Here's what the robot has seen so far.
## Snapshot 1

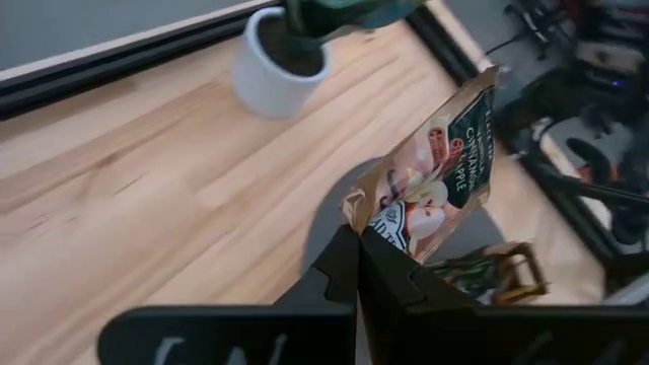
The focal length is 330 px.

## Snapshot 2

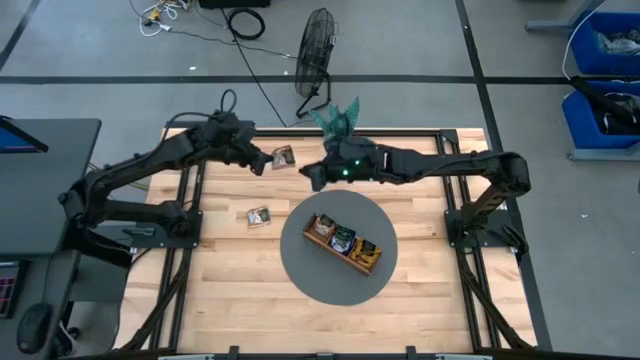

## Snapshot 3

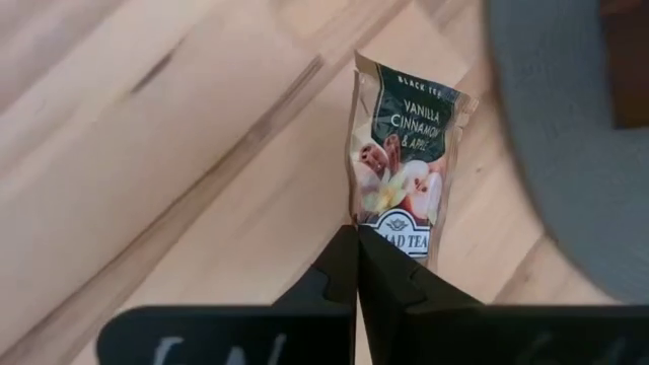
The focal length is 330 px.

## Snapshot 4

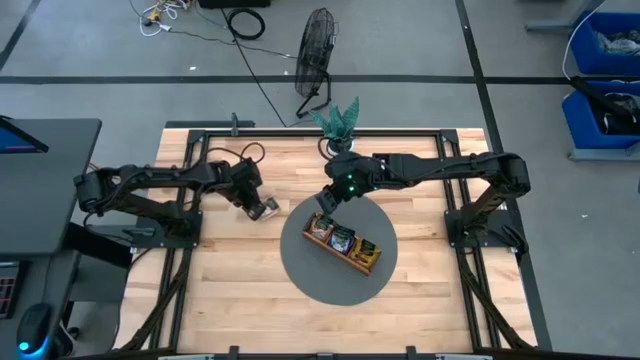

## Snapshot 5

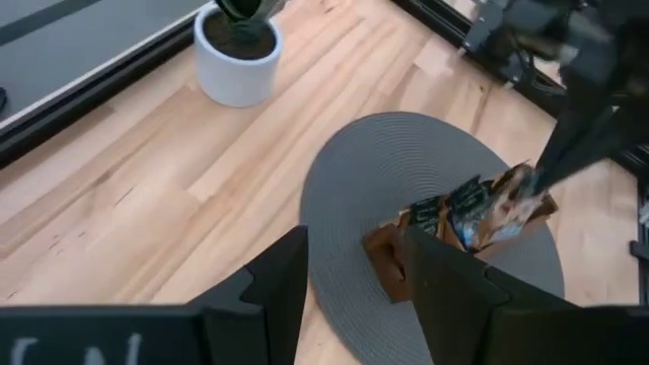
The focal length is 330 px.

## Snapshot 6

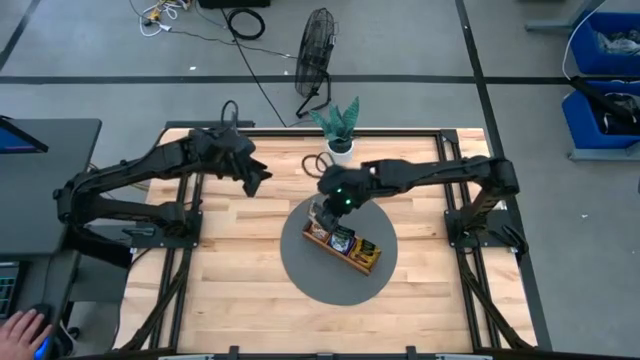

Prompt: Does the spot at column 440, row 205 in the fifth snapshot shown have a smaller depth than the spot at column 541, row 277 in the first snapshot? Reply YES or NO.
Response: YES.

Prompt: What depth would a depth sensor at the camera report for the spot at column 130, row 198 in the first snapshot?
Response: 11.0 inches.

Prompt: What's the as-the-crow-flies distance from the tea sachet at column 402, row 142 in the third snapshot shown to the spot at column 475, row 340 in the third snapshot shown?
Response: 3.1 inches.

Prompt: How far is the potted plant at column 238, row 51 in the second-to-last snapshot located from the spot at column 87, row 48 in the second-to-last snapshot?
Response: 55.7 inches.

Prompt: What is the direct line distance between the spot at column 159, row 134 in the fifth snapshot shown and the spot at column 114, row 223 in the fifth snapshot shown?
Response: 4.2 inches.

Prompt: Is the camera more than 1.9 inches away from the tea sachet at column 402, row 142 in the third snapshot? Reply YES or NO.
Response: YES.

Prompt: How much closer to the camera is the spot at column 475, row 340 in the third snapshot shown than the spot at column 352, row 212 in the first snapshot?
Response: 2.6 inches.

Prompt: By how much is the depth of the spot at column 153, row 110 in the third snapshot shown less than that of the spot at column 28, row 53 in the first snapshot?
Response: 6.0 inches.

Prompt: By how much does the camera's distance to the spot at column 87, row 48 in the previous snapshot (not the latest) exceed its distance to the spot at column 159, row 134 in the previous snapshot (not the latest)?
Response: 39.2 inches.

